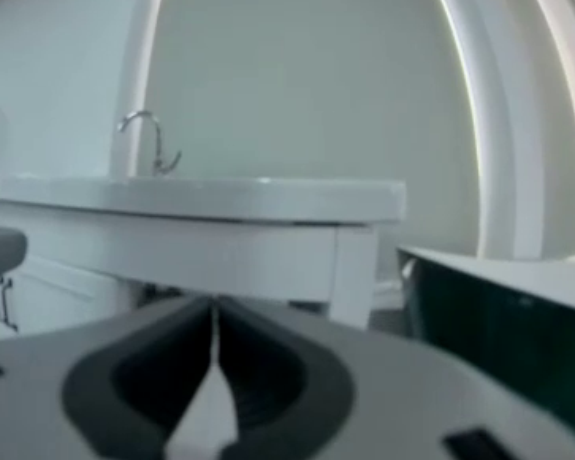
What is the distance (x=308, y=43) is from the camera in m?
0.852

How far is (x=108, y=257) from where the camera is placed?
28.1 centimetres

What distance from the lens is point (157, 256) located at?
0.285 metres

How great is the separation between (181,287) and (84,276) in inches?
6.56

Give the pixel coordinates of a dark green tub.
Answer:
(540, 322)

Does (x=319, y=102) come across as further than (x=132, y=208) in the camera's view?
Yes

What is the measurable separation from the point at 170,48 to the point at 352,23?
0.850 metres

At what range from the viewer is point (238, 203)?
0.272m

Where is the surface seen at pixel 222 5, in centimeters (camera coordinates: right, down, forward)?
(-23.3, -104.6, 80.1)

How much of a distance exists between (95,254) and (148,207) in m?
0.128

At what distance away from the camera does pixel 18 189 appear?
0.233 meters

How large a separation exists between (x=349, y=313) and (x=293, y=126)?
0.773 metres

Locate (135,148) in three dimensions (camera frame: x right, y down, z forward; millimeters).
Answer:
(-651, -348, 853)

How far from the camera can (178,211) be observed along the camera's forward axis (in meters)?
0.266

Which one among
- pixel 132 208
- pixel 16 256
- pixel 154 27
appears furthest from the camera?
pixel 154 27

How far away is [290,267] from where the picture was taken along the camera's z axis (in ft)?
0.968

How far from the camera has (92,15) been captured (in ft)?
1.982

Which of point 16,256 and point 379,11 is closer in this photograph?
point 16,256
